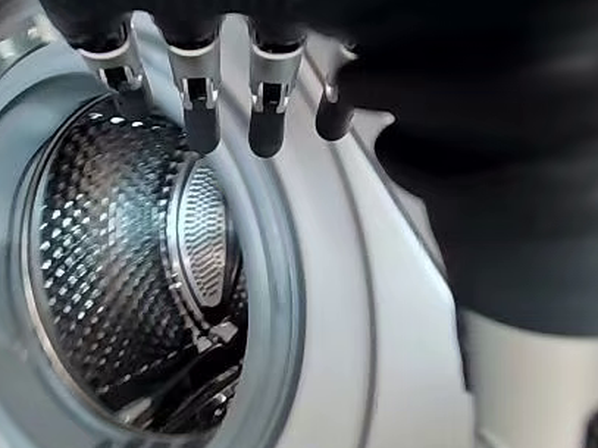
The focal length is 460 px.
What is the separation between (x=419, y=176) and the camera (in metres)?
0.073

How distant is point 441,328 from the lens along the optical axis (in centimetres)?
23.2

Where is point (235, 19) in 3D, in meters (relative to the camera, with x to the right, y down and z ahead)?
(-0.037, -0.119, 0.261)

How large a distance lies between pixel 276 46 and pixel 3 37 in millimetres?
278

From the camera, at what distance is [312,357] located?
0.847 ft

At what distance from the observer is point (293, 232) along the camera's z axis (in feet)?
0.839

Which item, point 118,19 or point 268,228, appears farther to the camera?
point 268,228

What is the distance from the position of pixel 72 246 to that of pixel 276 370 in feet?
0.936

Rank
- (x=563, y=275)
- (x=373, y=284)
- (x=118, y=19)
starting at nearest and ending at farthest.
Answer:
(x=563, y=275)
(x=118, y=19)
(x=373, y=284)

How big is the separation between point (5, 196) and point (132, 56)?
34.5 centimetres

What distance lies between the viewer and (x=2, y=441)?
1.216 feet

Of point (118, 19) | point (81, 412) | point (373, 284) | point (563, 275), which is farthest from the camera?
point (81, 412)

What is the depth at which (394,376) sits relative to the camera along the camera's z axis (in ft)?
0.794

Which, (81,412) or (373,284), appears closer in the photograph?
(373,284)

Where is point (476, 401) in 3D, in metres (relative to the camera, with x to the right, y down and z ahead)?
(0.034, 0.035, 0.096)

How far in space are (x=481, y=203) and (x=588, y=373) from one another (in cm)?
3.4

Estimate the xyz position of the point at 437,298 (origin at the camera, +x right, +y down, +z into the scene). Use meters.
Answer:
(0.065, 0.036, 0.230)

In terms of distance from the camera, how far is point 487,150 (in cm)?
6.3

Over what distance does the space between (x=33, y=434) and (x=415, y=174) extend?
1.405 feet

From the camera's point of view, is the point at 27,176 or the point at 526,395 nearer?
the point at 526,395

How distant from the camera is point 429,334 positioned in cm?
23.4

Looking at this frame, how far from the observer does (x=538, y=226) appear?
0.065 metres

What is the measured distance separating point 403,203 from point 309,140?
0.191 ft
